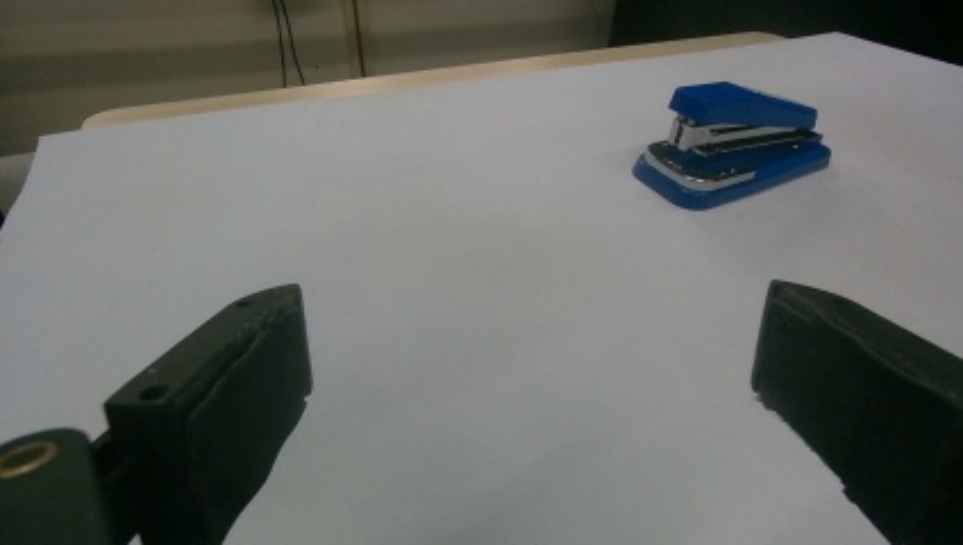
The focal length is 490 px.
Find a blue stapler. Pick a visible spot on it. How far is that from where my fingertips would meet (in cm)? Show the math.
Where the fingertips would meet: pixel (526, 300), depth ≈ 11.2 cm
Blue stapler: pixel (743, 144), depth ≈ 29.1 cm
Forward = object depth - fingertip depth = 29.1 - 11.2 = 17.9 cm
Right of the fingertips ≈ 14.7 cm
Down from the fingertips ≈ -8.3 cm
Total distance = sqrt(forward^2 + right^2 + down^2) = sqrt(17.9^2 + 14.7^2 + (-8.3)^2) = 24.6 cm
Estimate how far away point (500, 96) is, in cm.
40.3
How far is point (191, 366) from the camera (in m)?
0.064
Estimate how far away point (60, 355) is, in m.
0.187
